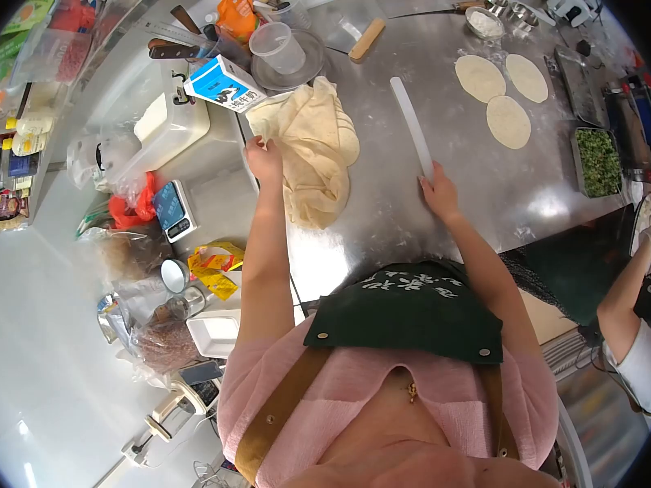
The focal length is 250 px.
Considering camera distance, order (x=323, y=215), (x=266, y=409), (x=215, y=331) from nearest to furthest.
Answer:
(x=266, y=409)
(x=323, y=215)
(x=215, y=331)

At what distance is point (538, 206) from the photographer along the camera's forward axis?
464 mm

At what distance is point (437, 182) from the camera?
47.5 cm

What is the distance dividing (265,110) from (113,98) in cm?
49.3

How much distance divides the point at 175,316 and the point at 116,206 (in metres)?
0.434

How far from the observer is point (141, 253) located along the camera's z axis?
0.643m

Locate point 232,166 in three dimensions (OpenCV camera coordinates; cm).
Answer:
(-25.3, -21.7, 62.8)

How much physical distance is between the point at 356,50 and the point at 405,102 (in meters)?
0.185

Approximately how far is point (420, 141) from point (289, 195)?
0.329m

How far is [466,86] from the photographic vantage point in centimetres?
44.0

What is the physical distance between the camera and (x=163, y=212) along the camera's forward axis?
2.219 feet

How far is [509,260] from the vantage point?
82.9 cm

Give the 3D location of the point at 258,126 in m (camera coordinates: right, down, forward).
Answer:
(-0.169, -0.303, 0.575)

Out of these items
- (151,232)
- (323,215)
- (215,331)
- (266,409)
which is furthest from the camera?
(215,331)

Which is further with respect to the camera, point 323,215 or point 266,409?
point 323,215

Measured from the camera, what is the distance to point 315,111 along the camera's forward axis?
19.78 inches

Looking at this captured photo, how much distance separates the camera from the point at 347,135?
1.729 ft

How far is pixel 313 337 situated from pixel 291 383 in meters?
0.061

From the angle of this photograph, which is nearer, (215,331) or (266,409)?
(266,409)

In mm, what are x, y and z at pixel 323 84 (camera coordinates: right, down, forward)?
(-1, -369, 491)

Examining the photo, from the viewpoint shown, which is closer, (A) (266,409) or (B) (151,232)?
(A) (266,409)

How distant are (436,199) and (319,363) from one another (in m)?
0.389

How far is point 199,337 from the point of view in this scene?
72.3 centimetres
